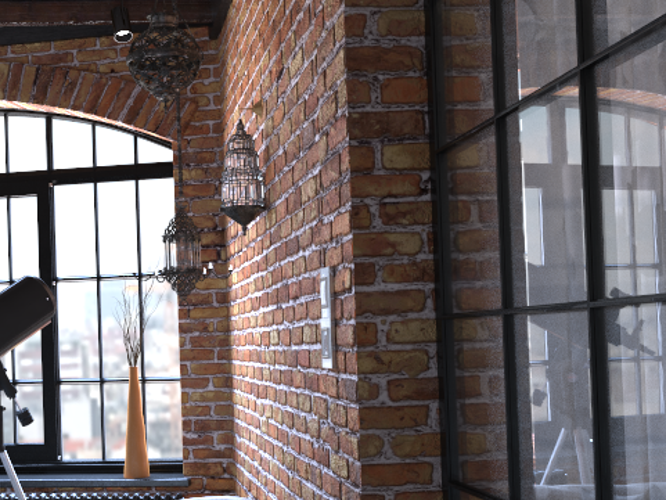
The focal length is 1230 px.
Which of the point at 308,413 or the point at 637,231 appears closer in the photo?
the point at 637,231

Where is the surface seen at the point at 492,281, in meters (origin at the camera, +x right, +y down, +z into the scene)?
(0.32, 0.07, 2.50)

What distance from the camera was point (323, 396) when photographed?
10.8 ft

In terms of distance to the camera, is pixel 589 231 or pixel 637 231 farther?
pixel 589 231

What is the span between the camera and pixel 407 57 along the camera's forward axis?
114 inches

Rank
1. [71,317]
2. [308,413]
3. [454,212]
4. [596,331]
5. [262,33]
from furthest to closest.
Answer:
[71,317]
[262,33]
[308,413]
[454,212]
[596,331]

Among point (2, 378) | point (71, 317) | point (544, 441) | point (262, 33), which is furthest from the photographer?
point (71, 317)

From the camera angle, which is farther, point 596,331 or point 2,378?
point 2,378

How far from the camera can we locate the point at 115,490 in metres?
5.74

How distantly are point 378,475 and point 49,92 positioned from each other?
3.64 metres

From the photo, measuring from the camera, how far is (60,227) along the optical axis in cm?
4362

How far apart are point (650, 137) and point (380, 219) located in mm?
1123

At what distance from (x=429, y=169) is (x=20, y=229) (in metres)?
42.0

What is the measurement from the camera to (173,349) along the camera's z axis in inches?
1722

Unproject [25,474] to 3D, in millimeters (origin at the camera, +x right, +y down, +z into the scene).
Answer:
(-1541, 1127, 6009)

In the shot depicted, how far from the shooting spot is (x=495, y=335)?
2.49 m

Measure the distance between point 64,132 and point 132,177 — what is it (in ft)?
128

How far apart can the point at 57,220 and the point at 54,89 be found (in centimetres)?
3867

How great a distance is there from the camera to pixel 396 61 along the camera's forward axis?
114 inches

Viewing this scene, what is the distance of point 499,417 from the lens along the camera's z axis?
2.47 m

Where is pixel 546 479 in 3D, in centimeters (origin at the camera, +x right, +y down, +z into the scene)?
(38, 41, 222)

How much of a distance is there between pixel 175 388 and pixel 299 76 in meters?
40.8

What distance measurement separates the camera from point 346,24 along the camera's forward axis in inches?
114
